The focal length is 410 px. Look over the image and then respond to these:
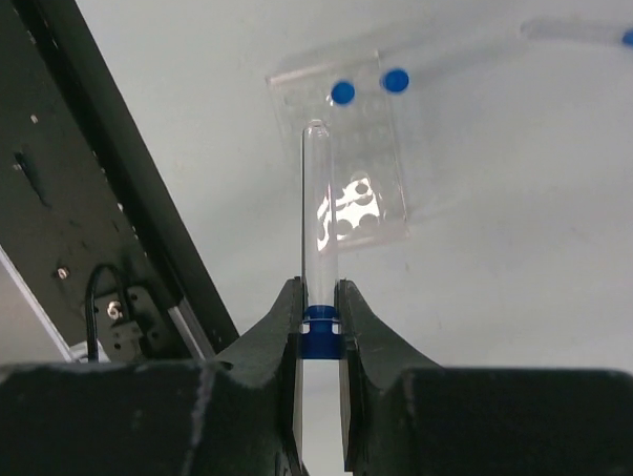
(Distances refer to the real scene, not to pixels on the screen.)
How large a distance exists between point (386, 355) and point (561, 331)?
1.139 feet

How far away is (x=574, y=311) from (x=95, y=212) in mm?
417

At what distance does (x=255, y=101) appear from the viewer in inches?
12.08

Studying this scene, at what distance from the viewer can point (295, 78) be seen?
0.299 m

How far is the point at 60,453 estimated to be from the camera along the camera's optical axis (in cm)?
3.0

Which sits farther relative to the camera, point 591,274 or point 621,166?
point 591,274

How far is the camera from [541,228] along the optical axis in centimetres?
32.4

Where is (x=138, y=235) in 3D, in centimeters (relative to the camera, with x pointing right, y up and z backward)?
(-15.1, 0.2, -34.9)

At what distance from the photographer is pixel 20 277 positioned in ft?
1.221

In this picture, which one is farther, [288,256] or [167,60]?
[288,256]

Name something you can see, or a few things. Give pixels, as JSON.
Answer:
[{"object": "clear tube rack", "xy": [347, 163]}]

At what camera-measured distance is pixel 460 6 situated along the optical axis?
27.6 cm

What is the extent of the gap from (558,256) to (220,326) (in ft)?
0.996

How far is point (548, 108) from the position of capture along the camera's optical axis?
11.54 inches

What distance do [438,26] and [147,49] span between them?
0.684 feet

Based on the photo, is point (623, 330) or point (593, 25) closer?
point (593, 25)

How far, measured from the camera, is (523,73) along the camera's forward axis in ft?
0.940

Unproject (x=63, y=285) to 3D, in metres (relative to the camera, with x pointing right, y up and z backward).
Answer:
(-0.225, -0.042, -0.366)
